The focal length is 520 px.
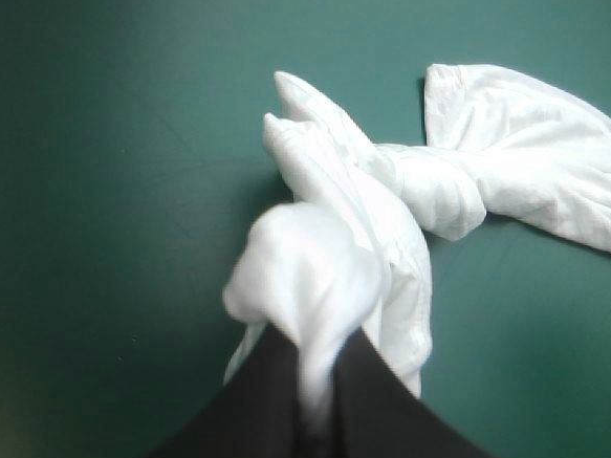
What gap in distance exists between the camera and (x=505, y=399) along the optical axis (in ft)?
1.267

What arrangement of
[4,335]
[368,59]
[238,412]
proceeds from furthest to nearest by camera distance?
[368,59] → [4,335] → [238,412]

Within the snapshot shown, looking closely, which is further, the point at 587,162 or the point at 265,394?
the point at 587,162

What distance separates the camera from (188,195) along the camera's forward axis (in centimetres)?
37.1

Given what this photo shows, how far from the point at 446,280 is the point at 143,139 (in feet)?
0.814

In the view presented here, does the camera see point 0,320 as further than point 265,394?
Yes

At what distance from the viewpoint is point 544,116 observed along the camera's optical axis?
1.413ft

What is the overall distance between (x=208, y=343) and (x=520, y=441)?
0.768ft

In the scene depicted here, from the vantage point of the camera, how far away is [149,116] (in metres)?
0.377

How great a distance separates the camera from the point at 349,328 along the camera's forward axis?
0.340 ft

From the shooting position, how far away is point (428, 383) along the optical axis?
0.378 metres

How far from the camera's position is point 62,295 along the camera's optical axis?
13.50 inches

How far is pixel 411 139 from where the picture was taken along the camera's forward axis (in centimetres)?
41.5

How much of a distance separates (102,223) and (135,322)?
0.071 meters

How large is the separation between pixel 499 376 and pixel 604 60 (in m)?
0.305

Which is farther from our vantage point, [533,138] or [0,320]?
[533,138]

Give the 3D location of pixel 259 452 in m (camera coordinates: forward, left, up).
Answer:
(0.066, 0.006, -0.027)

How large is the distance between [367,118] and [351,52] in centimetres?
5.9

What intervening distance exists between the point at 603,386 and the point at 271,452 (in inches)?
16.50

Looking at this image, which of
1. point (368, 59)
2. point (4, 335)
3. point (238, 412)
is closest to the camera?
point (238, 412)

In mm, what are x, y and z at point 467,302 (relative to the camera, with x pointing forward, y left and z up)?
(396, -123, -56)

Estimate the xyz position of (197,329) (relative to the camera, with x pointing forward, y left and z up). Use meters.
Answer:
(0.354, 0.072, -0.068)

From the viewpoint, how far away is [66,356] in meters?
0.336
